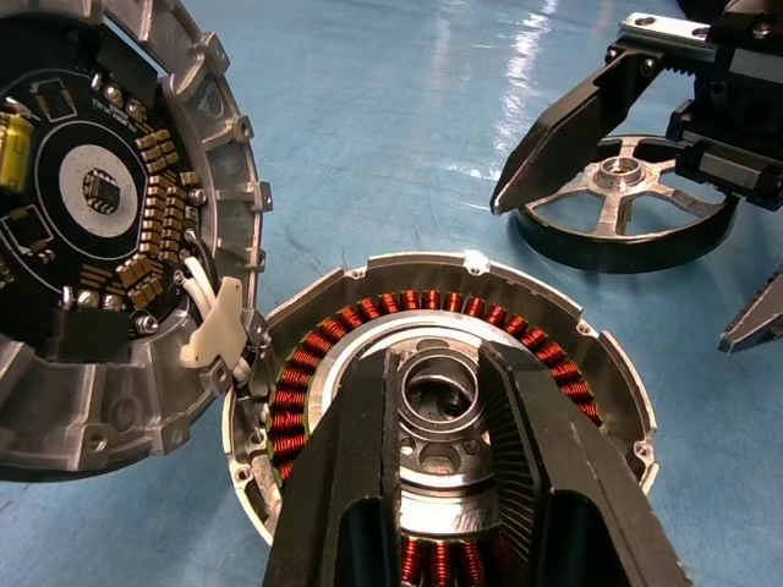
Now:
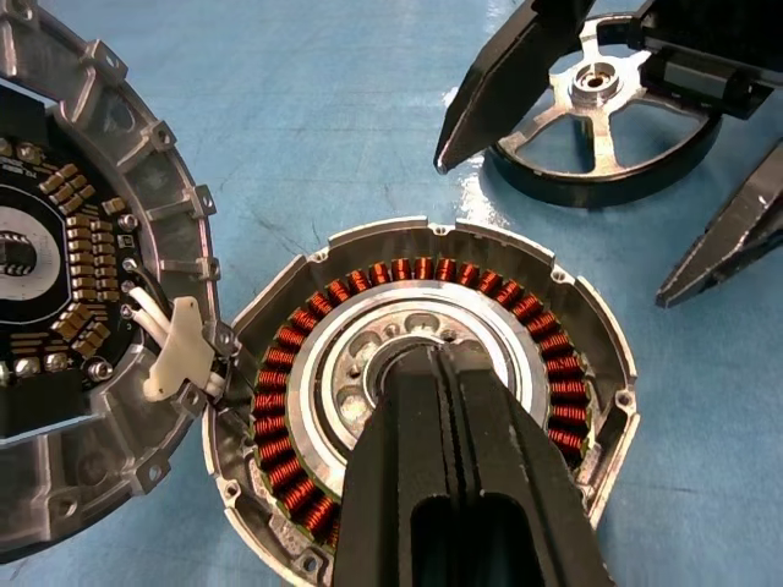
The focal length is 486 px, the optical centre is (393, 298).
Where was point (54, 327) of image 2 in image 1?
[118, 270]
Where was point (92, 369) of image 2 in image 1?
[139, 321]
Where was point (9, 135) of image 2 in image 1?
[124, 89]
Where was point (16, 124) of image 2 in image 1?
[133, 82]
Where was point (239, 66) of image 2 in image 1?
[290, 105]
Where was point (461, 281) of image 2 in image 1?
[489, 320]
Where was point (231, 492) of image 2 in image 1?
[242, 476]
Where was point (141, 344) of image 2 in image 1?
[185, 310]
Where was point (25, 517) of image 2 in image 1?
[58, 442]
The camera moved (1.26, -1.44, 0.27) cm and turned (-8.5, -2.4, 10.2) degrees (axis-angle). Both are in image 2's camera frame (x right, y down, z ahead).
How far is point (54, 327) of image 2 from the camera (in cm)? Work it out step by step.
Match in image 1: (118, 270)
Lens distortion: small
Without the rotation = (118, 270) rotated by (8.5, 2.4, -10.2) degrees = (134, 246)
Shift in y = 246 − 327 = -81 px
Pixels from centre = 246 − 298 = -52 px
Depth = (focal length × move down − pixels from centre × move ahead) / shift = (486 × (-1.44) − (-52) × 0.27) / (-81) = (-699.84 − (-14.04)) / (-81) = -685.8 / (-81) = 8.5 cm
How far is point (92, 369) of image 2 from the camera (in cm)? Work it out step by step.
Match in image 1: (139, 321)
Lens distortion: small
Without the rotation = (139, 321) rotated by (8.5, 2.4, -10.2) degrees = (166, 291)
Shift in y = 291 − 369 = -78 px
Pixels from centre = 291 − 298 = -7 px
Depth = (focal length × move down − pixels from centre × move ahead) / shift = (486 × (-1.44) − (-7) × 0.27) / (-78) = (-699.84 − (-1.89)) / (-78) = -697.95 / (-78) = 8.9 cm
